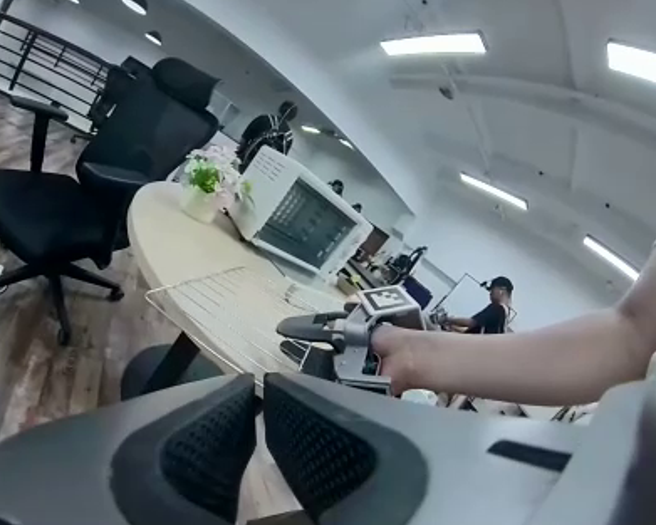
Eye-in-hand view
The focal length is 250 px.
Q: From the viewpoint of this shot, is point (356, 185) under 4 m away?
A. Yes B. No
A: B.
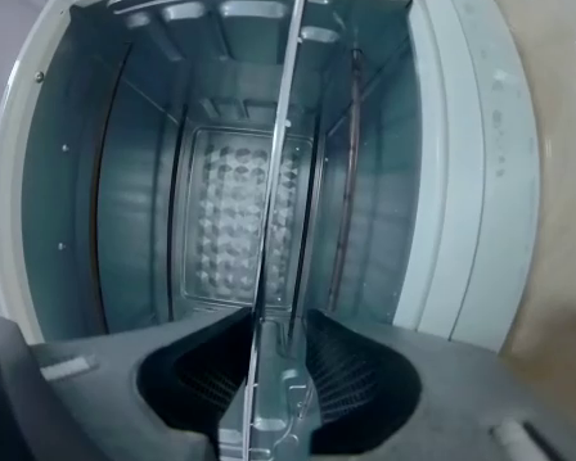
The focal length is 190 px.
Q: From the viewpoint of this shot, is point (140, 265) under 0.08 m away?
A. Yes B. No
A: B.
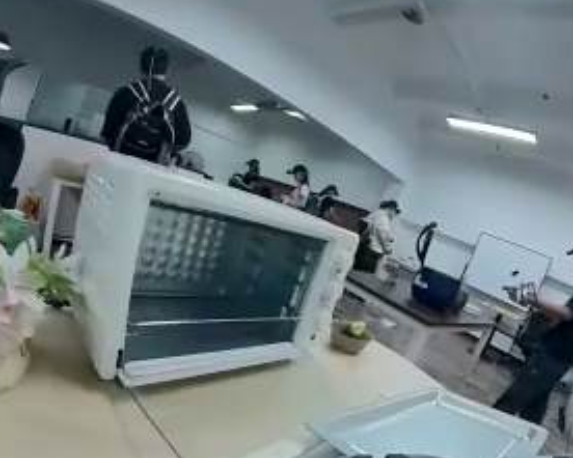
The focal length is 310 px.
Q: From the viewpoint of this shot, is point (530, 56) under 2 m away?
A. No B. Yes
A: A.
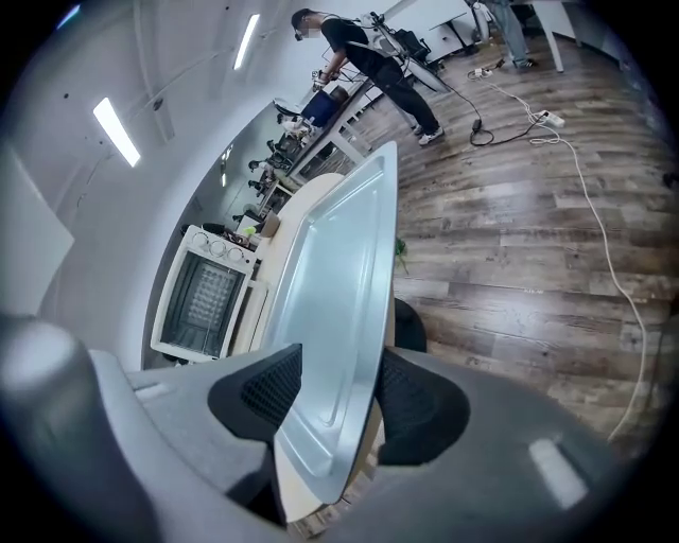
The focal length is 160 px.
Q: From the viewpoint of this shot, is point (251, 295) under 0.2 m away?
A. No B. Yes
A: A.
